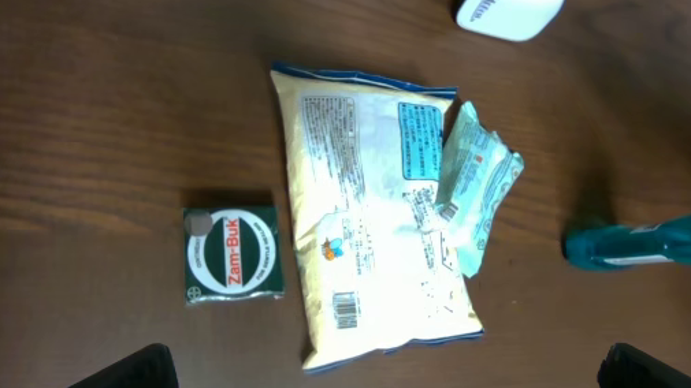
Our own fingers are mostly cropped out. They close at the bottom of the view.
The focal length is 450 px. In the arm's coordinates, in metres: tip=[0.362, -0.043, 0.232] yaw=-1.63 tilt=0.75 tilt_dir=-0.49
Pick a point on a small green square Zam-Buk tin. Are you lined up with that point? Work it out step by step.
Small green square Zam-Buk tin: at (233, 234)
Where the gripper would land, going straight down: (259, 325)
Error right in the image ≈ -0.024 m
Error up in the image ≈ 0.061 m
Image right, in the arm's axes = (cos(yaw), sin(yaw)) = (cos(-1.63), sin(-1.63)) = (-0.059, -0.998)
Image up, in the arm's axes = (-sin(yaw), cos(yaw)) = (0.998, -0.059)
Move = error right · image right + error up · image up = -0.024 · (-0.059, -0.998) + 0.061 · (0.998, -0.059) = (0.062, 0.020) m
Goal = tip + move = (0.362, -0.043) + (0.062, 0.020) = (0.424, -0.023) m
Length of the move = √(0.062² + 0.020²) = 0.065 m
Lined up (within 0.02 m)? 0.065 ≥ 0.02, so no
